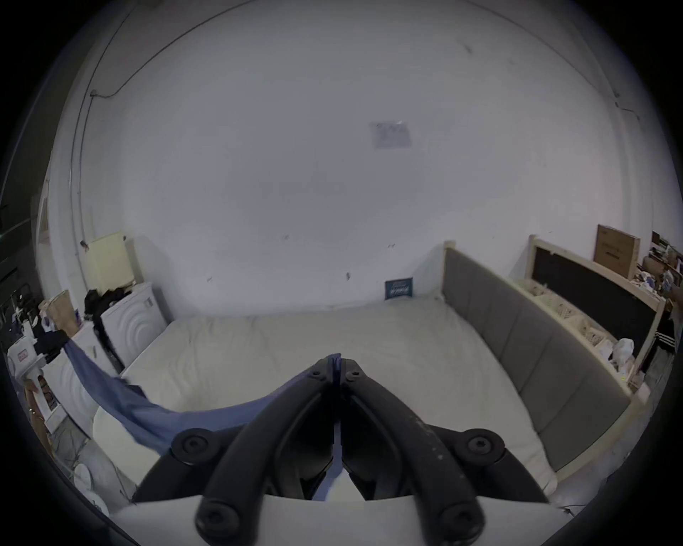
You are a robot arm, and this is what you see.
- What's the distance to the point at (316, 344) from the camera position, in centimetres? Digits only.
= 90.5
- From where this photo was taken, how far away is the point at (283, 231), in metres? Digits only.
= 1.129
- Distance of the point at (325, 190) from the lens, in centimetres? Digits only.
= 104.9
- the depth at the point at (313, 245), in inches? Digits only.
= 45.6
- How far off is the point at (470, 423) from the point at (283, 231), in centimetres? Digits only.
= 123.1
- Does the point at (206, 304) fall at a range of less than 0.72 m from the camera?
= Nope
